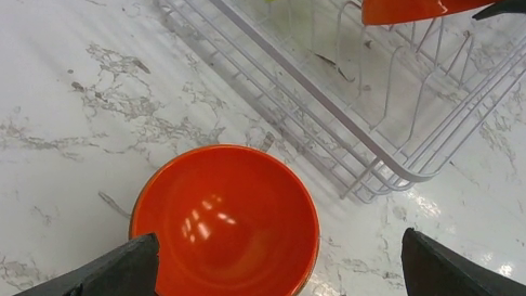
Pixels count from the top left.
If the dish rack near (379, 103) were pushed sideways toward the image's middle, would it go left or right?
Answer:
left
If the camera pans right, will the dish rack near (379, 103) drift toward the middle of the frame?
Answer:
yes
